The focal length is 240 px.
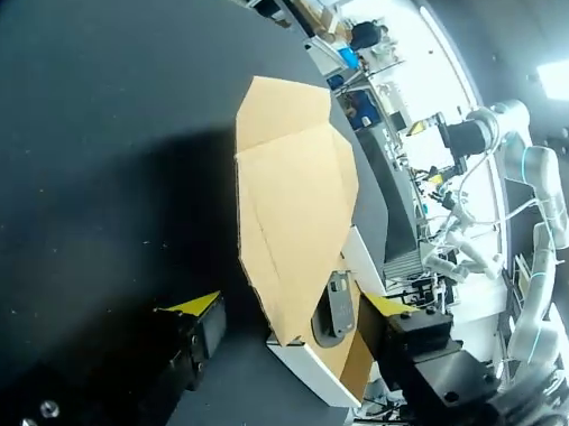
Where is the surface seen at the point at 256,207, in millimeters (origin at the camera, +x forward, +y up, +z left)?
(130, 3, 15)

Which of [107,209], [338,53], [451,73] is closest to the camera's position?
[107,209]

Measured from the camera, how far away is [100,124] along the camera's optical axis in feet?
0.39

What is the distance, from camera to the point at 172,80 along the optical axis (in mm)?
182

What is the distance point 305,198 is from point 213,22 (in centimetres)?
32.0

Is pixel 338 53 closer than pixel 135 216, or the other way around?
pixel 135 216

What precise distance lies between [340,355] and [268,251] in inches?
8.61

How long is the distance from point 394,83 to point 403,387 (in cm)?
480.2

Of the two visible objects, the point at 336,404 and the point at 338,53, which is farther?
the point at 338,53

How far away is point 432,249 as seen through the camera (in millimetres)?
1754

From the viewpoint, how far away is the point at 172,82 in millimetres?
182

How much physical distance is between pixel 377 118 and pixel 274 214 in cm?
425.7

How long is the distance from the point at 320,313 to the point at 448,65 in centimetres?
496.5

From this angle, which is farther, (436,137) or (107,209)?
(436,137)

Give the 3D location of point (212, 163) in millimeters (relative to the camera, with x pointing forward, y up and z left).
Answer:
(199, 44, 63)

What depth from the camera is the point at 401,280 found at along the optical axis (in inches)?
74.35

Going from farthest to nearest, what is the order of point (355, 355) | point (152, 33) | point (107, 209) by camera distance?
1. point (355, 355)
2. point (152, 33)
3. point (107, 209)

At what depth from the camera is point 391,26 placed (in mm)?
3086

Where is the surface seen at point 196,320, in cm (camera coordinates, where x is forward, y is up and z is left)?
(7.5, -3.9, 3.2)

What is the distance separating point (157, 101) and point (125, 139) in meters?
0.05

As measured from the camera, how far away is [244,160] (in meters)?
0.13

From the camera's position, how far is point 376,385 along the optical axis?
132.0cm

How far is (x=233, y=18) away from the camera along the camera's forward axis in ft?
1.04
